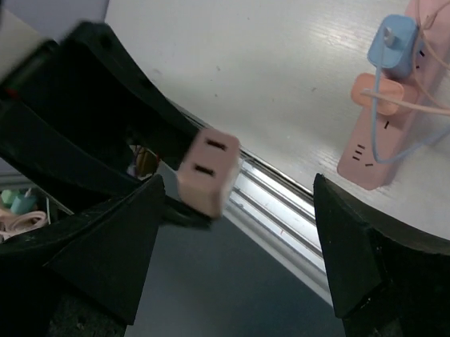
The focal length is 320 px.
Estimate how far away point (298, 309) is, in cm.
37.9
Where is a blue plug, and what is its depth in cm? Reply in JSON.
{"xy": [399, 28], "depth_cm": 24.9}
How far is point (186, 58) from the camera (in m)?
0.52
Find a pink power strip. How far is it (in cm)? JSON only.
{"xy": [358, 166], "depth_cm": 31.1}
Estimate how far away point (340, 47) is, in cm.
35.4
